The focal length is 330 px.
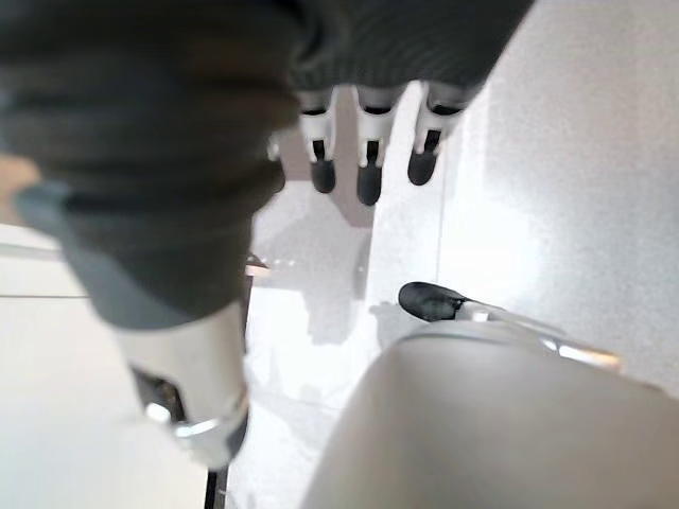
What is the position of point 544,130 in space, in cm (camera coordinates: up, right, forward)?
(24.7, 39.0, 59.3)

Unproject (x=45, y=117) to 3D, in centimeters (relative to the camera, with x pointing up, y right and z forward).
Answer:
(2.9, -5.2, 6.2)

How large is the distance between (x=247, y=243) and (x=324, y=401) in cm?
61.1

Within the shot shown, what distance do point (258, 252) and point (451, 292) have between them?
1.368ft

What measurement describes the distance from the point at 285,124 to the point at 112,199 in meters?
0.045

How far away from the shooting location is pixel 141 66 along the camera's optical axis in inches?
2.39

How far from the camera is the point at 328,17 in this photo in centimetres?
7.6

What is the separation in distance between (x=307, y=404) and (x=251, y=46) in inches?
26.63

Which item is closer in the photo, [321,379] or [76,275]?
[76,275]

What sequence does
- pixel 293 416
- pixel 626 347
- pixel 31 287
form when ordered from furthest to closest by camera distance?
pixel 293 416
pixel 626 347
pixel 31 287

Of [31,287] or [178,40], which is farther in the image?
[31,287]

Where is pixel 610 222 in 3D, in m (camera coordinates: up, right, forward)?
(0.080, 0.468, 0.547)

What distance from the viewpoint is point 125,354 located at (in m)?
0.113

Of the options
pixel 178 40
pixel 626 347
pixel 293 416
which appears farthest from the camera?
pixel 293 416

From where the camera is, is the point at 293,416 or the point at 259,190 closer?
the point at 259,190

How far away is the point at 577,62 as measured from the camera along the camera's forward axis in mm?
590

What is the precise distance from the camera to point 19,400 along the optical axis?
0.376 m

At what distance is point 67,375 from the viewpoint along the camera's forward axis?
0.422 meters

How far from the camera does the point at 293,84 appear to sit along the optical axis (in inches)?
3.66

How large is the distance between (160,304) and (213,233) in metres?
0.028

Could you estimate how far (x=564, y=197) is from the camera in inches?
22.45

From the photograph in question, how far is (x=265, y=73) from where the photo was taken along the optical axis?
2.95 inches
